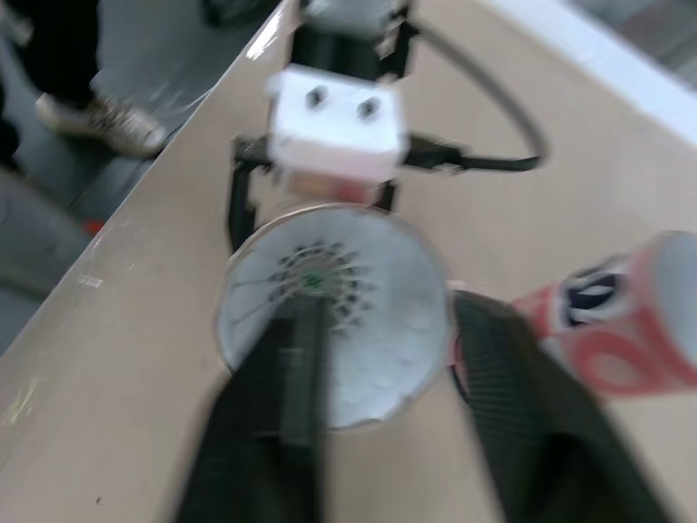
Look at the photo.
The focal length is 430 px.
Camera-to-pixel x=89, y=113 range?
A: 1485 millimeters
B: 1000 millimeters
-> B
Figure out the depth difference between pixel x=339, y=162 and the closer pixel x=259, y=281
A: 44 millimeters
B: 21 millimeters
-> B
What's the z-distance of pixel x=427, y=272 from the camera?
A: 132 millimeters
B: 78 millimeters
-> A
Please tell me the depth of pixel x=523, y=343 as seen from the camera.
A: 73 millimeters
B: 39 millimeters
C: 11 millimeters
D: 21 millimeters
-> A
What depth does the camera see pixel x=652, y=362 at?
A: 171 millimeters
B: 108 millimeters
-> A
Depth to pixel x=282, y=289, please.
A: 142 millimeters
B: 83 millimeters
-> A
